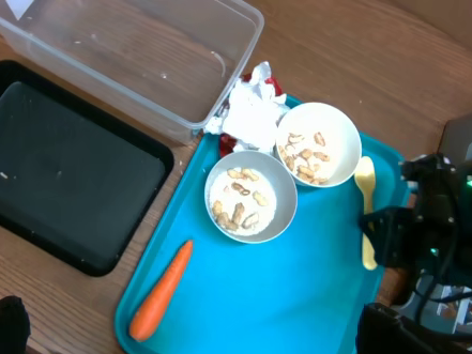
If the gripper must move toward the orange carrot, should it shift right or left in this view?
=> left
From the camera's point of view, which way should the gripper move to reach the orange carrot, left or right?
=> left
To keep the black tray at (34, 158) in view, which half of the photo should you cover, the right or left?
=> right
